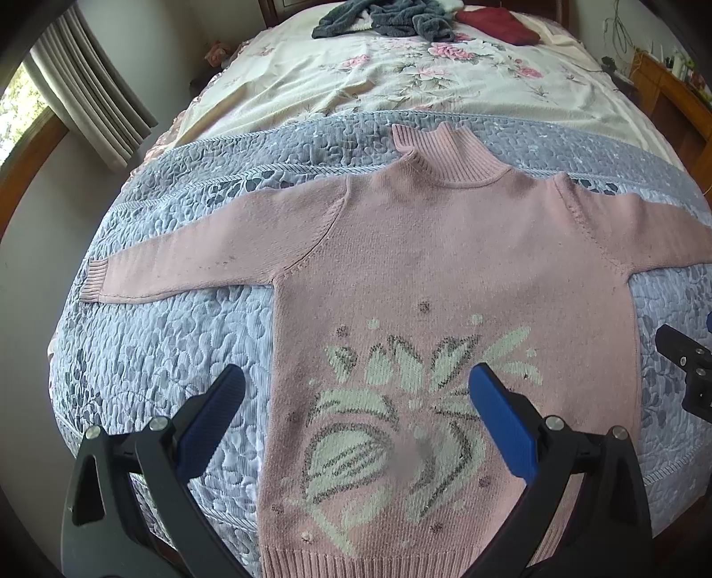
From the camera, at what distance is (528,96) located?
1.432 feet

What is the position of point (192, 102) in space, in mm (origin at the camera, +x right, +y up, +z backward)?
(-615, 701, -690)

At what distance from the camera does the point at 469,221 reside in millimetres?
326

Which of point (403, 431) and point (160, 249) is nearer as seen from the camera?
point (403, 431)

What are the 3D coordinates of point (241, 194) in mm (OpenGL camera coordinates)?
(-178, 149, -374)

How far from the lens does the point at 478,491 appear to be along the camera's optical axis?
18.0 cm

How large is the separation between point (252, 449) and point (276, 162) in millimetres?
405

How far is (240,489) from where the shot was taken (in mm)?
208

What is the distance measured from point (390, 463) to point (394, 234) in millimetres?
253

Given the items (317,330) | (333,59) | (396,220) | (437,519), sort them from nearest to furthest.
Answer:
(437,519)
(317,330)
(396,220)
(333,59)

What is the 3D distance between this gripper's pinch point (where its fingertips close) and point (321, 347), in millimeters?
140

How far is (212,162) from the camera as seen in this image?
46.7 cm

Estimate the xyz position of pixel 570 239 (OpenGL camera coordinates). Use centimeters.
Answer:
(28.3, 7.0, -27.8)

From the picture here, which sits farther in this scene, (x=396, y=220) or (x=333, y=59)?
(x=333, y=59)

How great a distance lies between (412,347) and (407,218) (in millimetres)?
170

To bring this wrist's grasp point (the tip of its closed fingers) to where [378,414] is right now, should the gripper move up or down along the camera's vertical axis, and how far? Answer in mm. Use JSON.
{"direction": "down", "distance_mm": 74}

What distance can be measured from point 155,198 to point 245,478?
1.809 ft

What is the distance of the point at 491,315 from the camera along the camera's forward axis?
257 mm

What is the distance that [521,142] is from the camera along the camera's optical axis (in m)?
0.38

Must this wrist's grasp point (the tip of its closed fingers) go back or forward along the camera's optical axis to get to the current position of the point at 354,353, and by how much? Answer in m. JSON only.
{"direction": "forward", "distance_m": 0.127}

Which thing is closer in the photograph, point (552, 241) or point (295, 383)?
point (295, 383)

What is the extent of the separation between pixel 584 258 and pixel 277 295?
38.4 centimetres

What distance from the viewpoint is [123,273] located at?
35.8 cm

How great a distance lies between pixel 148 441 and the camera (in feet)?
0.18

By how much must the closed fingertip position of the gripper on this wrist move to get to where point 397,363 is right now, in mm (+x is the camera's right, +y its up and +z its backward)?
(37, -32, -117)

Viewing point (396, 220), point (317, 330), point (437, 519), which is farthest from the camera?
point (396, 220)

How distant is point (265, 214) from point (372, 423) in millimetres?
294
